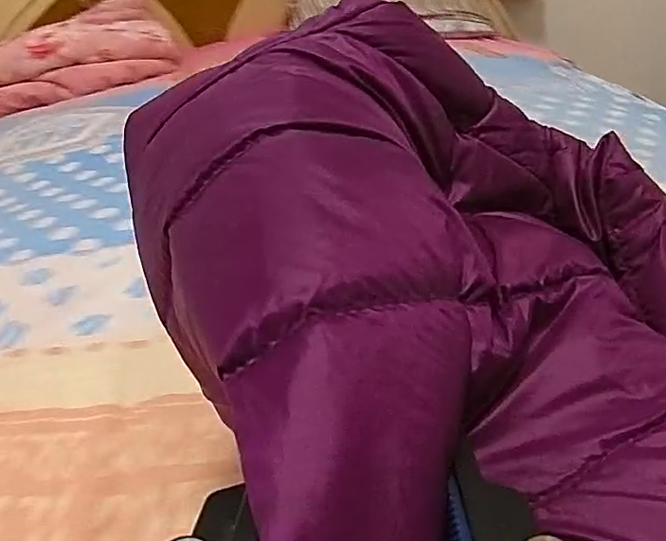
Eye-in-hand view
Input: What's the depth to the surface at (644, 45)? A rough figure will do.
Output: approximately 181 centimeters
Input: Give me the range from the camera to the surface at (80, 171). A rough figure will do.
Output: approximately 74 centimeters
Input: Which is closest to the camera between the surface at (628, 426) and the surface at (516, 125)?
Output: the surface at (628, 426)
